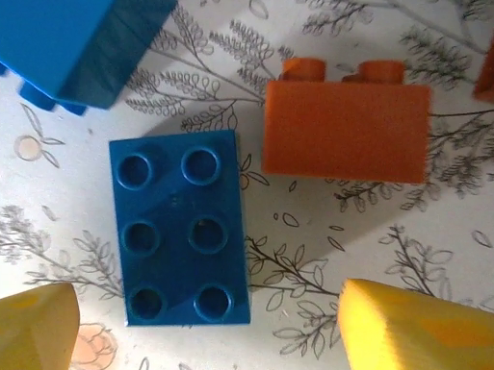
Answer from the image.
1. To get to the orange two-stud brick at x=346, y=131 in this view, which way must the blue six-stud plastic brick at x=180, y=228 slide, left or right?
Right
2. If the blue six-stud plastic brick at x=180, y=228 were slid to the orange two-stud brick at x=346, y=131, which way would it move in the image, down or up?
Up
